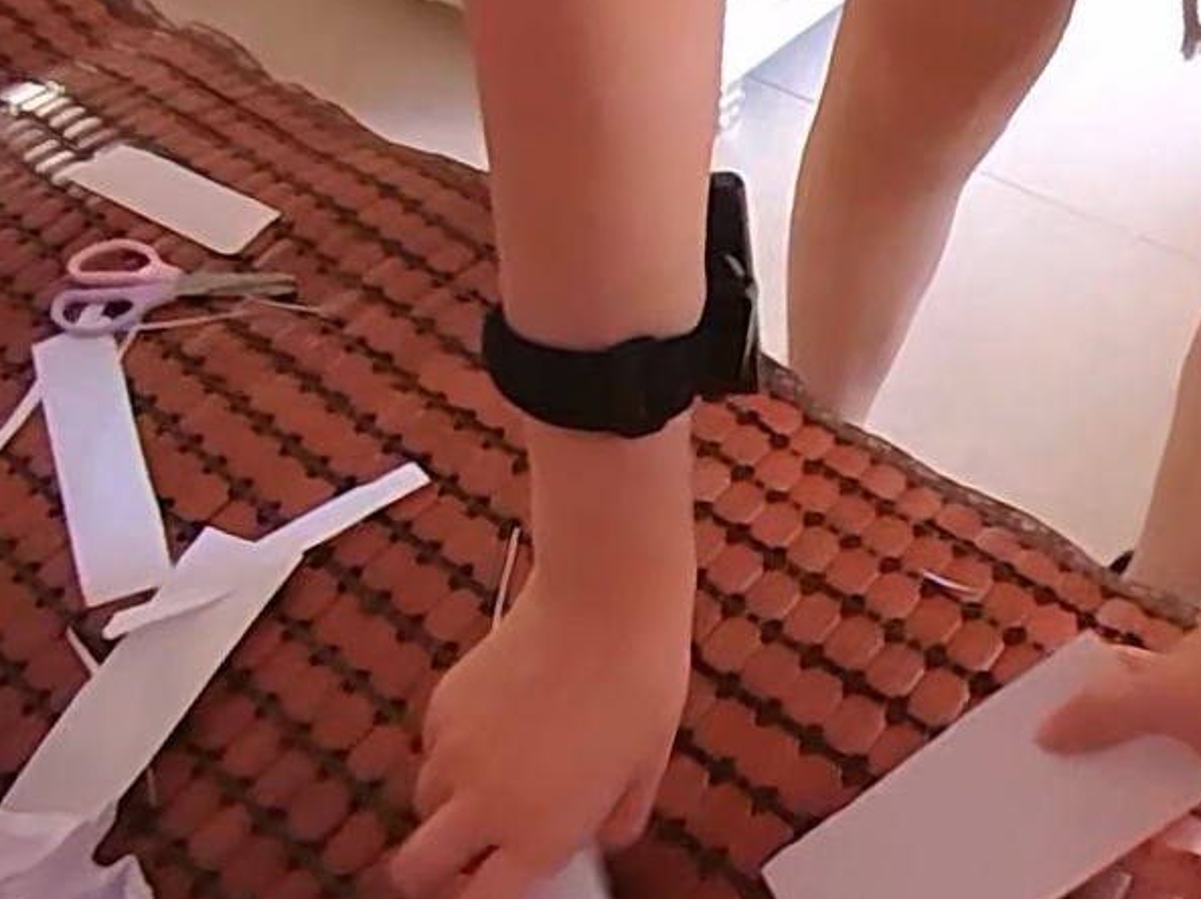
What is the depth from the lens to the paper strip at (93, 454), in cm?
55.1
